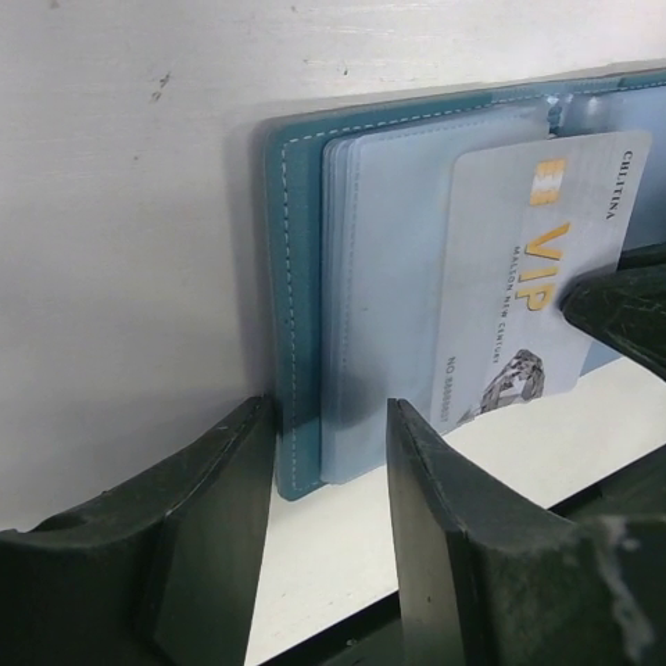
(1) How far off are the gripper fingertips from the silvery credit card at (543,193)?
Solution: 0.074 m
